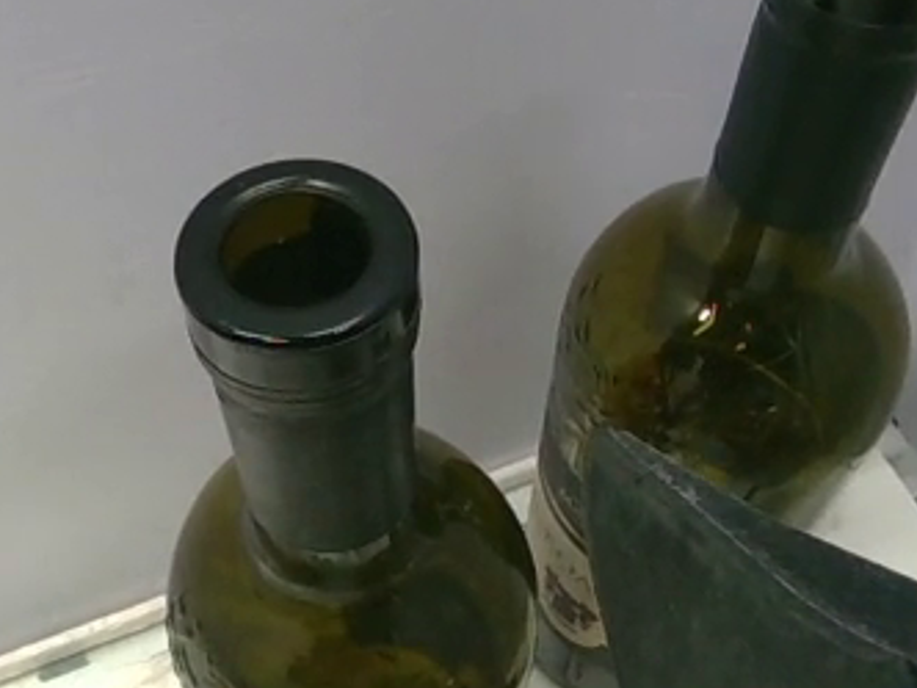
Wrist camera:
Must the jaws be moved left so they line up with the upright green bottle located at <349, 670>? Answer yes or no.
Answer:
No.
